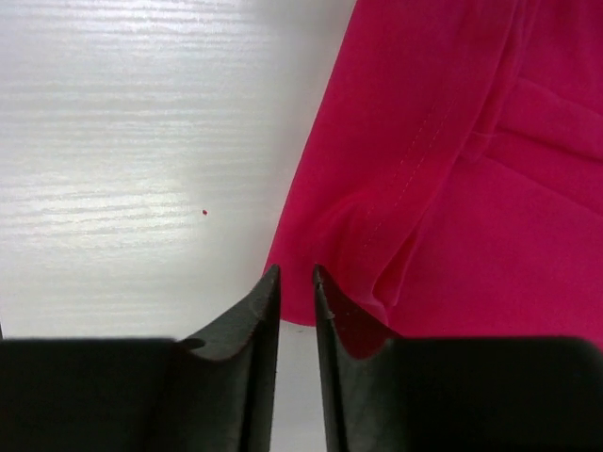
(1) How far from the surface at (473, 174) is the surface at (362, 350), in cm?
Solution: 14.0 centimeters
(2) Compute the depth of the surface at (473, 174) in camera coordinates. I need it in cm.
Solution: 18.0 centimeters
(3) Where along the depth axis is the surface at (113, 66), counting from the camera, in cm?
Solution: 15.0 centimeters
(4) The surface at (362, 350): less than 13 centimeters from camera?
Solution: yes
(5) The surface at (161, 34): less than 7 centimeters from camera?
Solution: no
